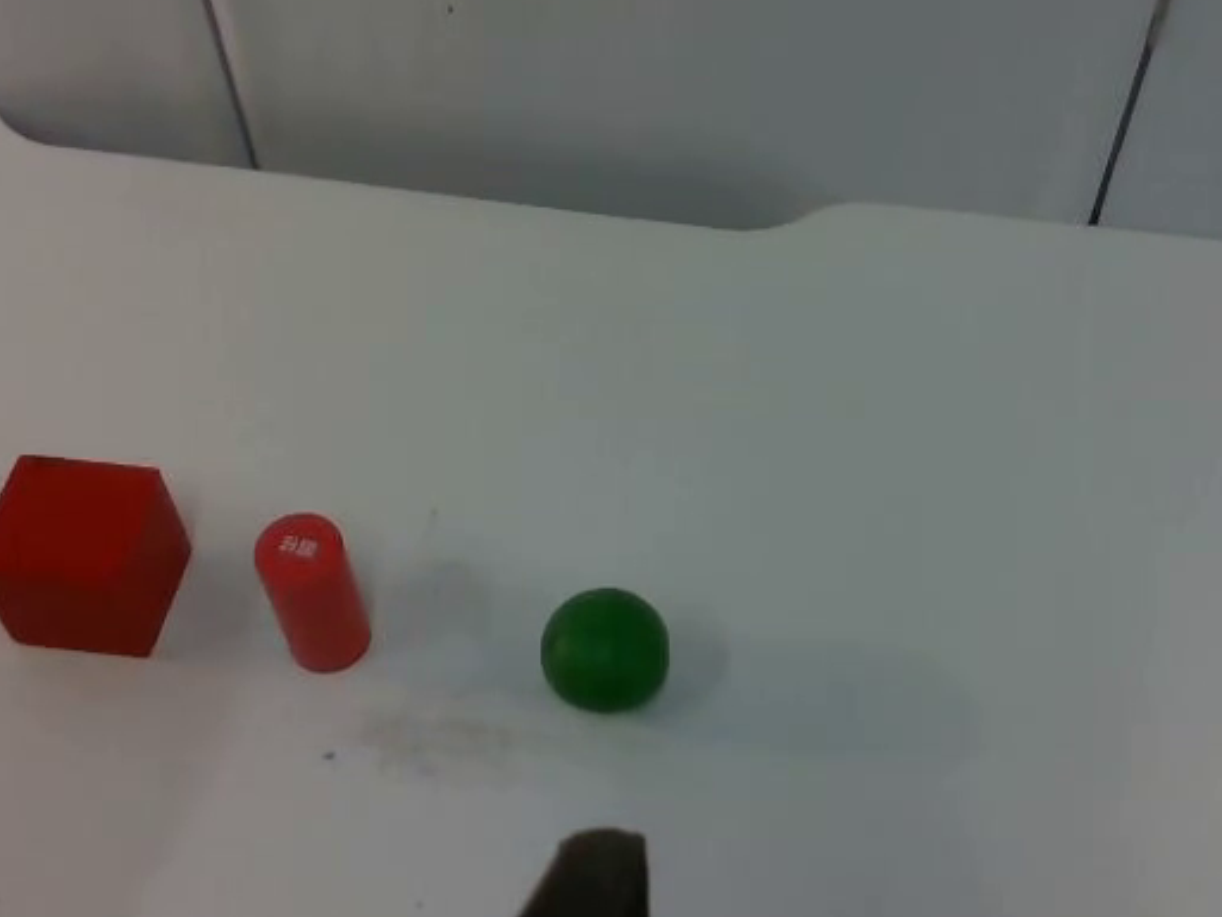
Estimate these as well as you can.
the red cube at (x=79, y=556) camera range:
0.49 m
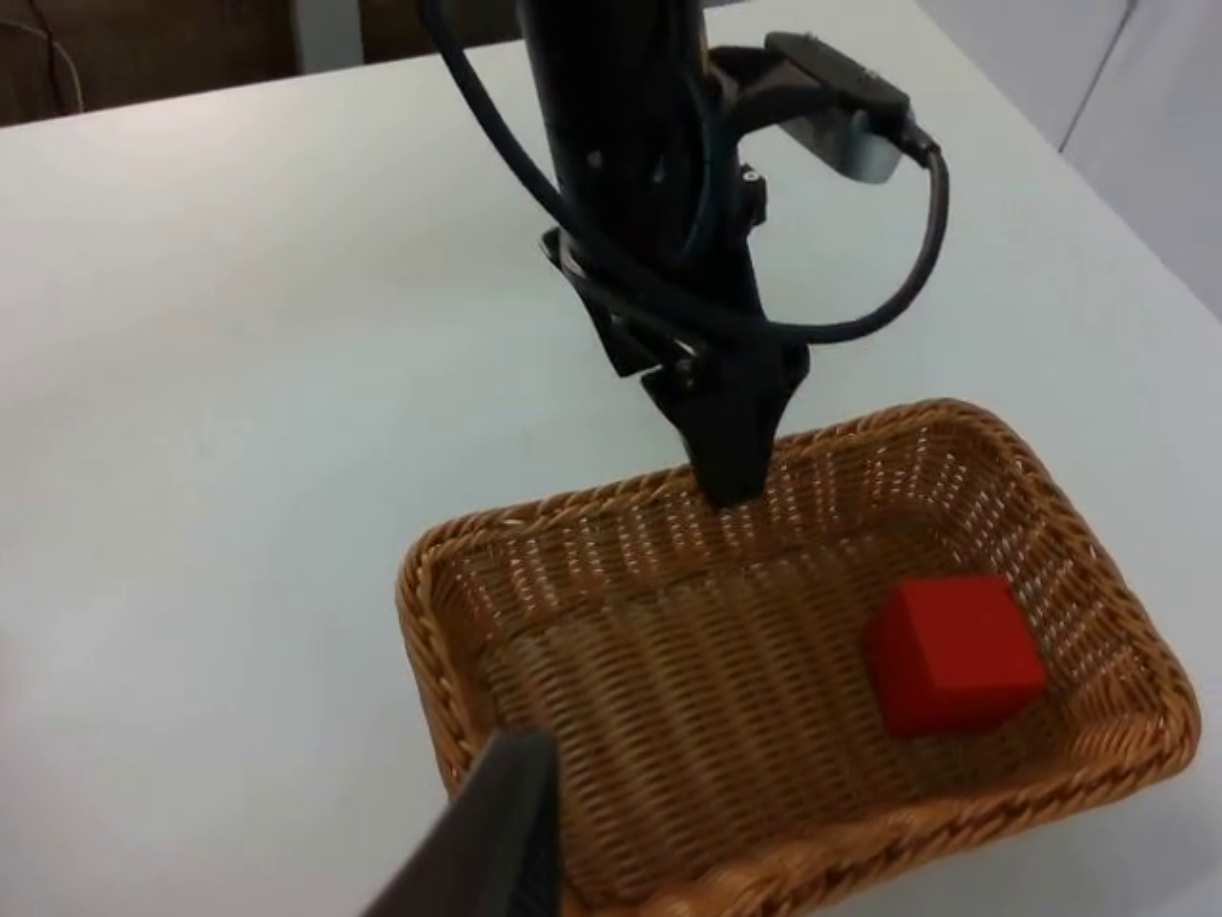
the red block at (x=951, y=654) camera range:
0.47 m
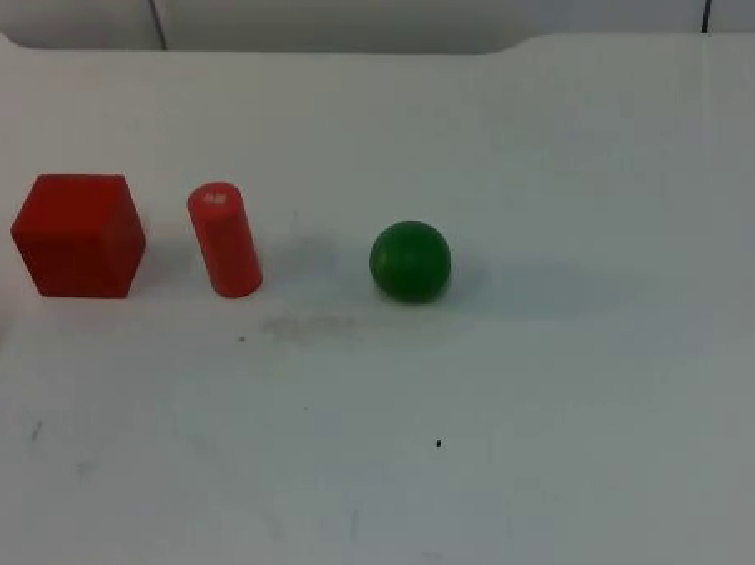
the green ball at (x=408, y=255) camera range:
0.54 m
